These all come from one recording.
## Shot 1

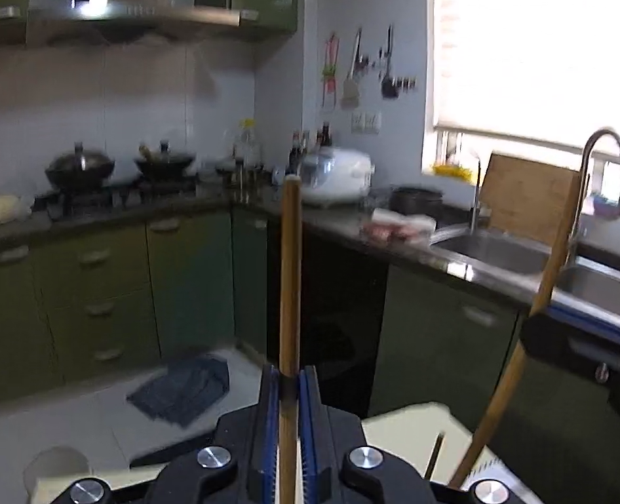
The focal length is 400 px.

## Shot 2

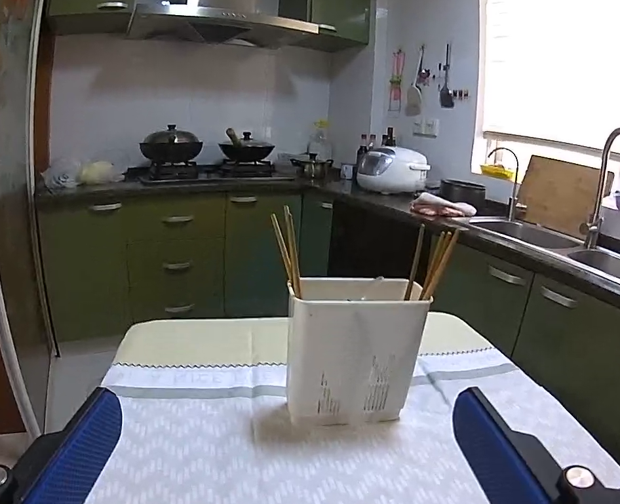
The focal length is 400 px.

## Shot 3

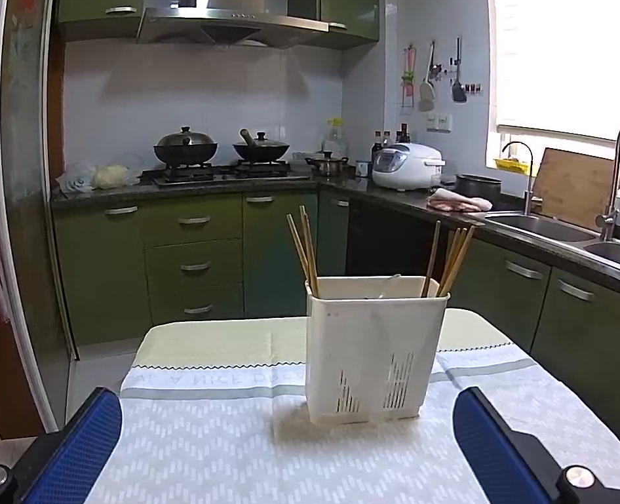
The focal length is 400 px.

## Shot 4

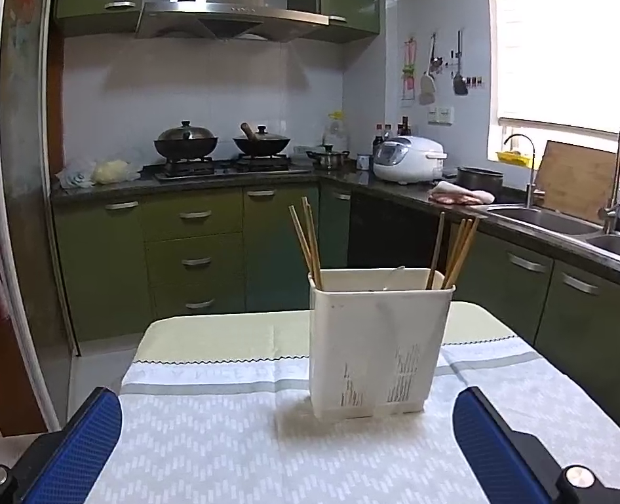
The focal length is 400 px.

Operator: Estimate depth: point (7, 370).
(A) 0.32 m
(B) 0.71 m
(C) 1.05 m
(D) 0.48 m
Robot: (C) 1.05 m
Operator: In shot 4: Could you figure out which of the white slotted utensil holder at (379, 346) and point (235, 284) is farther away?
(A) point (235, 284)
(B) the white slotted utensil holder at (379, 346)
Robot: (A) point (235, 284)
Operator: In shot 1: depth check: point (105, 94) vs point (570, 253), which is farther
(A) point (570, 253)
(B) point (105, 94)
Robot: (B) point (105, 94)
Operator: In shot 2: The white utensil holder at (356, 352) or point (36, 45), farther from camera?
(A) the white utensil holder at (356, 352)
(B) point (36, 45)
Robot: (B) point (36, 45)
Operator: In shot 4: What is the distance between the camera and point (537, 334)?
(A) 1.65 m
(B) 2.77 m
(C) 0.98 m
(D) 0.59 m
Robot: (C) 0.98 m
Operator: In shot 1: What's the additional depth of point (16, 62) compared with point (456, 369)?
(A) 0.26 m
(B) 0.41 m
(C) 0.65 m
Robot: (B) 0.41 m
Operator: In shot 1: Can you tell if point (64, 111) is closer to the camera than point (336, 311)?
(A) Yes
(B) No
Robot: (B) No
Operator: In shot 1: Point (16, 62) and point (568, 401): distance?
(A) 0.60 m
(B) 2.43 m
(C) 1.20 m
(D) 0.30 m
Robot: (B) 2.43 m
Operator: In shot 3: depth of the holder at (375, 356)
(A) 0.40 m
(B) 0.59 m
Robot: (A) 0.40 m
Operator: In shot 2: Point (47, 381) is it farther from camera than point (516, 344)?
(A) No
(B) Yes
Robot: (B) Yes
